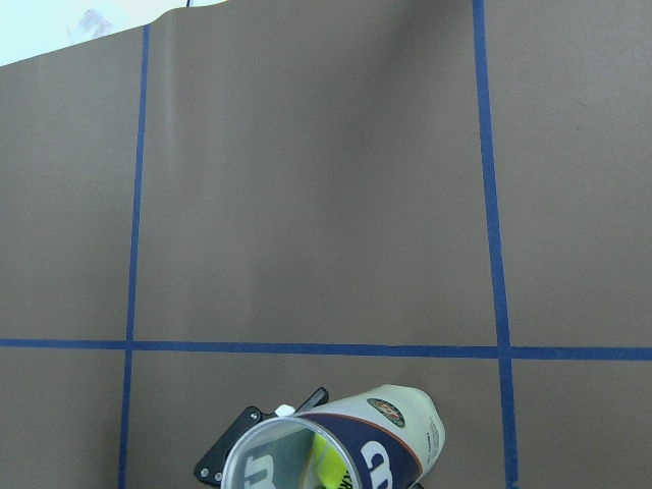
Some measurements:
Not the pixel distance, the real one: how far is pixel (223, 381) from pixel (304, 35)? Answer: 0.378m
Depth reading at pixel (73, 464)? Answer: 0.538m
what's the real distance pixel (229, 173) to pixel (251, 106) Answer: 0.078m
